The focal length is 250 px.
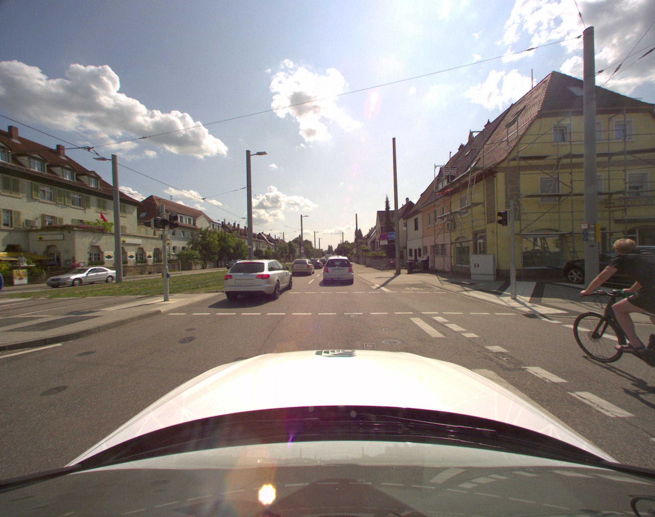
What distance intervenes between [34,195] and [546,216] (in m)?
42.7

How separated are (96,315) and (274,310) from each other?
449cm

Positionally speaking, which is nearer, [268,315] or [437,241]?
[268,315]

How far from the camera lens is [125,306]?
8.14 meters

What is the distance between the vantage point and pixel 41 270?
2089 cm

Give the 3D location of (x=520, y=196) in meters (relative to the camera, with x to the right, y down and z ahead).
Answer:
(10.40, -3.33, 13.51)

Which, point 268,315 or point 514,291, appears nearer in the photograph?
point 268,315

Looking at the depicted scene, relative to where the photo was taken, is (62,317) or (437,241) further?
(437,241)

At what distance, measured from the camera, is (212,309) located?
748cm

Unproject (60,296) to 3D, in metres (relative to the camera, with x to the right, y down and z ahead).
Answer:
(-12.63, 1.82, 11.38)

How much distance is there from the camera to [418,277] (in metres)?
16.0

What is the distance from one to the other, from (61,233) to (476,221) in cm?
3641

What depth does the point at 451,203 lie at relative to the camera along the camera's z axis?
759 inches

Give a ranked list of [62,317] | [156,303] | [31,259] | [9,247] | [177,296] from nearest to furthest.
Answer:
[62,317]
[156,303]
[177,296]
[31,259]
[9,247]

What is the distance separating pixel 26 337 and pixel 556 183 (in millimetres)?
21032

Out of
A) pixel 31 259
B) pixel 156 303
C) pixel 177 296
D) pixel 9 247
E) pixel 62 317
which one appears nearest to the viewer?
pixel 62 317

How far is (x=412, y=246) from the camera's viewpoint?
95.8 ft

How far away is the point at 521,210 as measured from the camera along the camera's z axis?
44.4 feet

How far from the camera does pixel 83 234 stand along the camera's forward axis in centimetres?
2457

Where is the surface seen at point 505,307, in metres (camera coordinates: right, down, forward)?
(5.39, 1.54, 7.64)

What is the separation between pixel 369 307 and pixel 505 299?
5099 millimetres

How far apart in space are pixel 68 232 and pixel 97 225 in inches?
127

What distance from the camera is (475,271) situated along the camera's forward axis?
1350 centimetres
